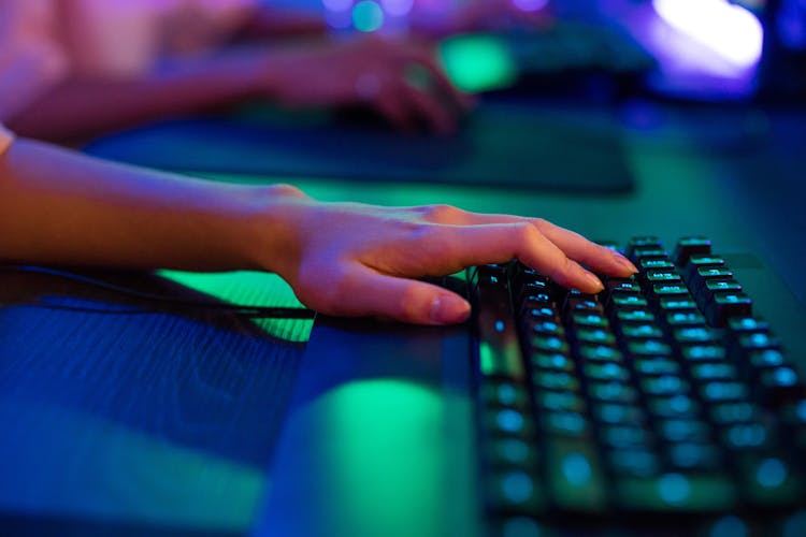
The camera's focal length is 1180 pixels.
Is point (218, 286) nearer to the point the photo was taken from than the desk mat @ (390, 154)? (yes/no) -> Yes
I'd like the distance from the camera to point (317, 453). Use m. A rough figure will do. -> I'd estimate 0.48 metres.
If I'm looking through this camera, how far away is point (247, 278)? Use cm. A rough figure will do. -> 63 centimetres.
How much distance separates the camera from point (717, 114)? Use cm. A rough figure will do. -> Somewhere near 97 centimetres.
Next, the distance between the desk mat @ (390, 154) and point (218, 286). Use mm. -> It's about 239 millimetres.
